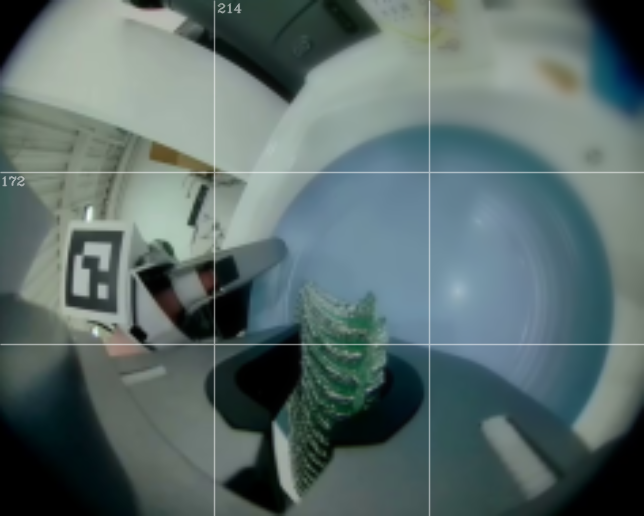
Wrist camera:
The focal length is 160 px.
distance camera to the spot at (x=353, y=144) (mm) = 183
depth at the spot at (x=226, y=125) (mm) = 268
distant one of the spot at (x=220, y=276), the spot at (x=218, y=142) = spot at (x=218, y=142)
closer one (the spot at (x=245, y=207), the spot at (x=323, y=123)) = spot at (x=323, y=123)
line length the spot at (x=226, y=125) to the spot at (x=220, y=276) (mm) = 392
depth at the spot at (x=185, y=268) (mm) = 89
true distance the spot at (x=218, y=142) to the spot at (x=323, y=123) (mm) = 285
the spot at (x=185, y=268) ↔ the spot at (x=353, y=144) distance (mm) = 230
